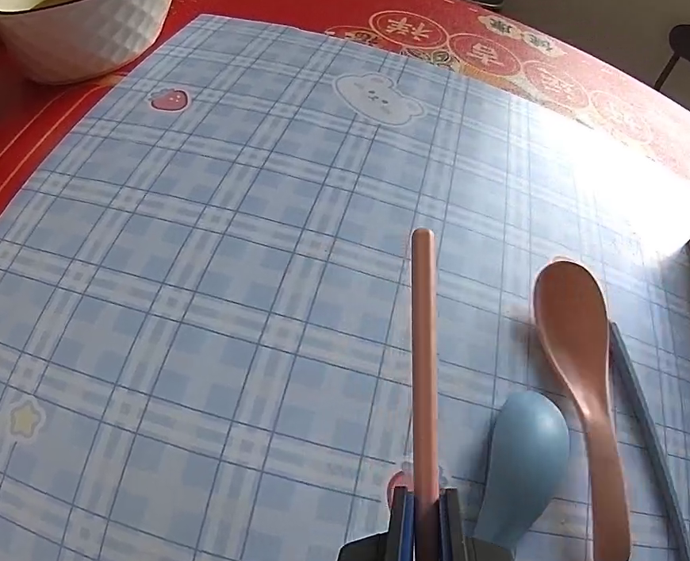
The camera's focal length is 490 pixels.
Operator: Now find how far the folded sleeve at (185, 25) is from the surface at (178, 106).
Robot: folded sleeve not found
Operator: Need depth of the blue chopstick at (653, 451) from the camera.
Robot: 19.2cm
Operator: Give the pixel coordinates of the pink chopstick.
Robot: (423, 356)
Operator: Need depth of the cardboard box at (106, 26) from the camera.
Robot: not in frame
